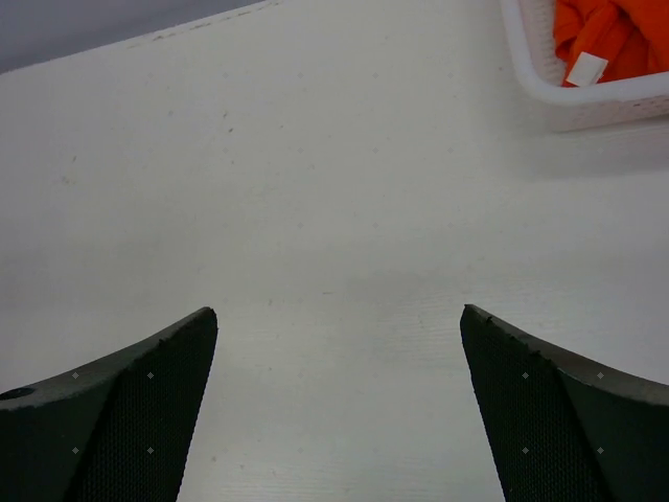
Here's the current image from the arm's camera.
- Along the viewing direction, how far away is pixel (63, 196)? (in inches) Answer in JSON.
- {"estimate_in": 22.3}
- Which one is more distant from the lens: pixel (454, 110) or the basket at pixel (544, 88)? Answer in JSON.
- {"estimate": "pixel (454, 110)"}
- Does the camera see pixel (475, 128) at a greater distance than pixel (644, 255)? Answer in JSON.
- {"estimate": true}
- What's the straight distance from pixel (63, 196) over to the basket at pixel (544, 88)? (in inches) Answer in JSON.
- {"estimate_in": 23.7}
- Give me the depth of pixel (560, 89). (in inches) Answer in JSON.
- {"estimate_in": 11.7}
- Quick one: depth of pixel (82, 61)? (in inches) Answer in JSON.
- {"estimate_in": 25.5}
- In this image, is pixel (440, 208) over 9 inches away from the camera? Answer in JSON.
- {"estimate": true}
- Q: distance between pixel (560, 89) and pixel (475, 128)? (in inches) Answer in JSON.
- {"estimate_in": 4.9}
